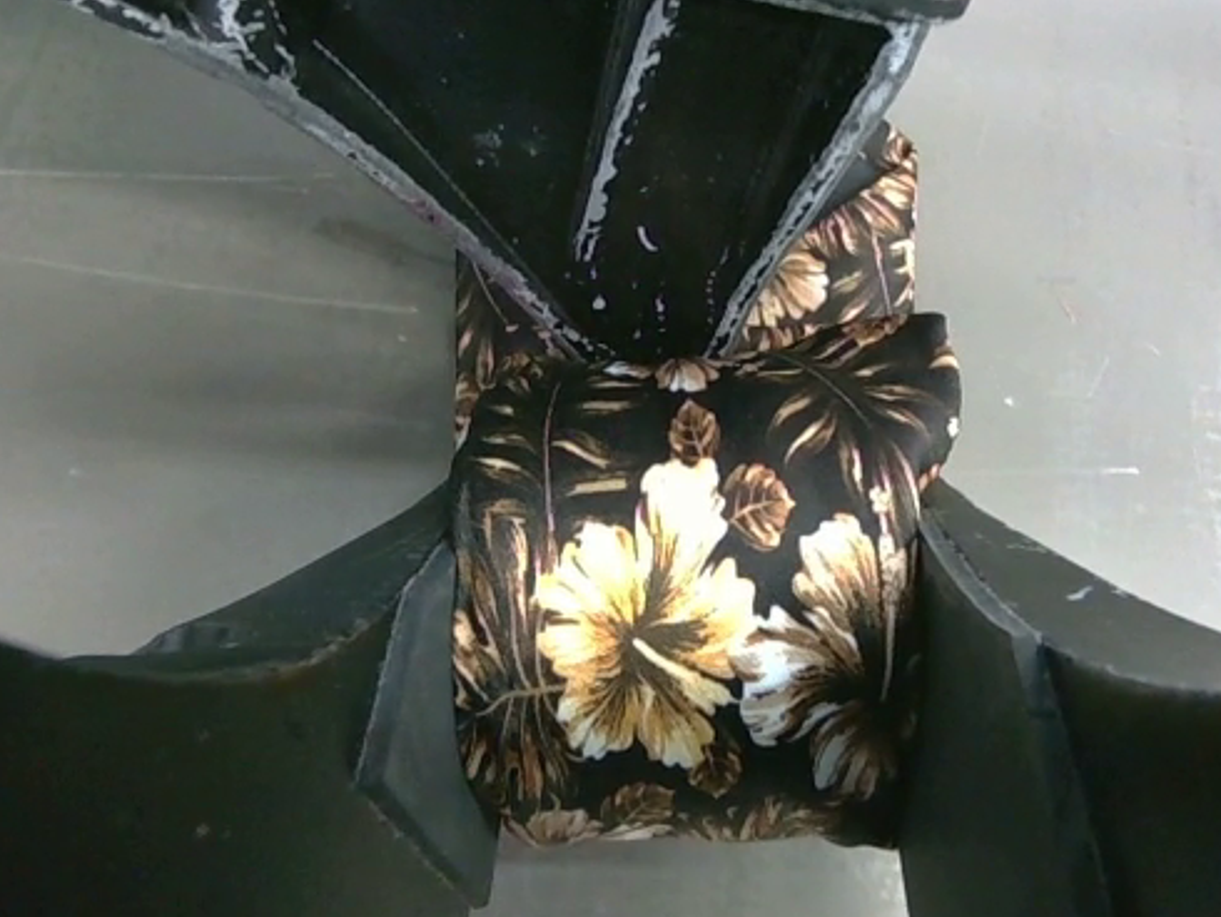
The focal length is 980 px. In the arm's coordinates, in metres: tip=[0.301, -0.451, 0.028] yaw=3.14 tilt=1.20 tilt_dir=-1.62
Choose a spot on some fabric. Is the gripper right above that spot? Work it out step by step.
Fabric: pixel (684, 534)
Where the gripper would land: (694, 455)
Offset right in the image ≈ -0.006 m
Offset up in the image ≈ -0.017 m
Image right, in the arm's axes = (cos(yaw), sin(yaw)) = (cos(3.14), sin(3.14)) = (-1.000, 0.002)
Image up, in the arm's axes = (-sin(yaw), cos(yaw)) = (-0.002, -1.000)
Move = offset right * image right + offset up * image up = -0.006 * (-1.000, 0.002) + (-0.017) * (-0.002, -1.000) = (0.006, 0.017) m
New position = tip + move = (0.301, -0.451) + (0.006, 0.017) = (0.307, -0.434) m
Length of the move = sqrt(0.006^2 + 0.017^2) = 0.018 m
Lined up (within 0.02 m)? 0.018 < 0.02, so yes
